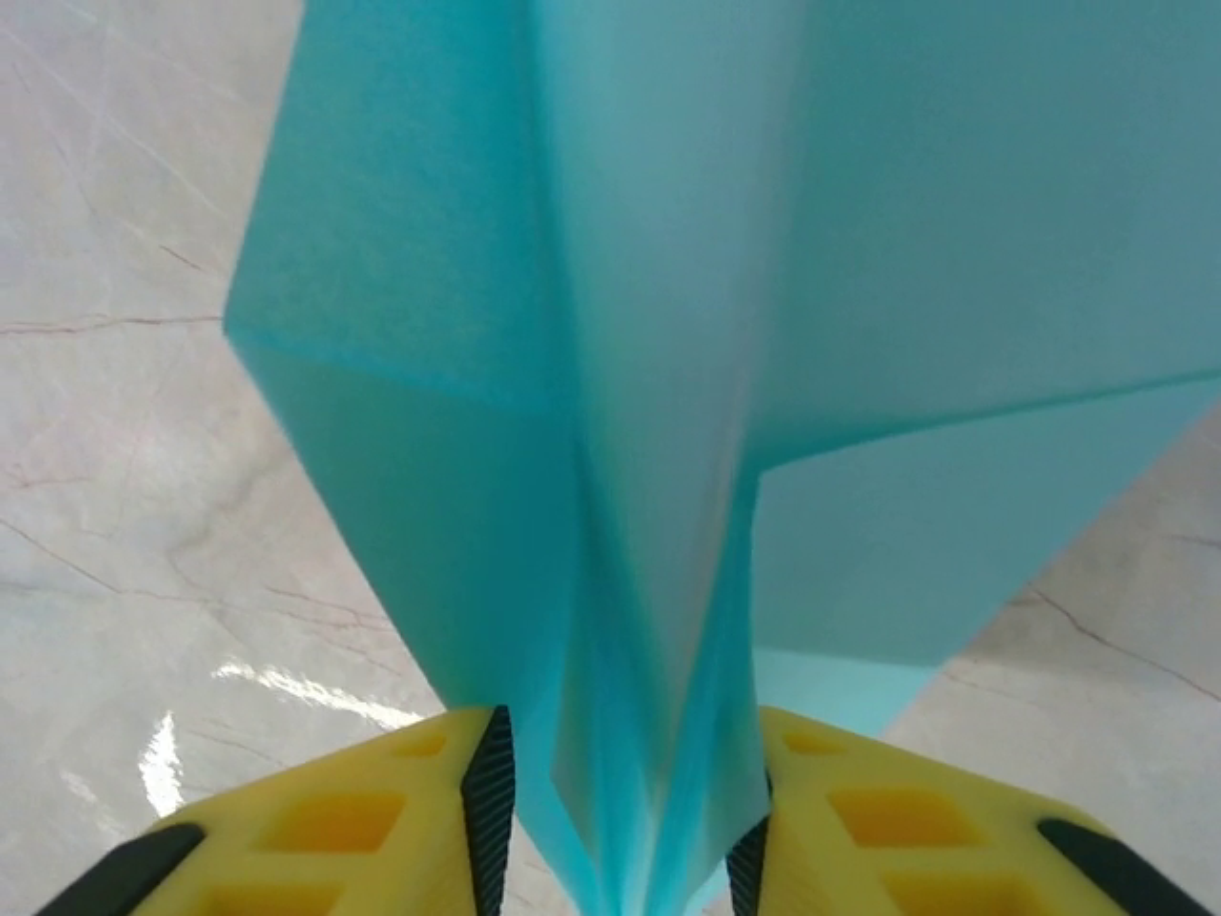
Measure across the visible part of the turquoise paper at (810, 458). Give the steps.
Actual size ≈ 11.6 cm
Endpoints: (302, 458), (1151, 458)
Size in pixels = 1151 − 302 = 849 px
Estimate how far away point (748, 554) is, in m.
0.10
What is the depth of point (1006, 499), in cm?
9.0
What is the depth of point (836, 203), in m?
0.08
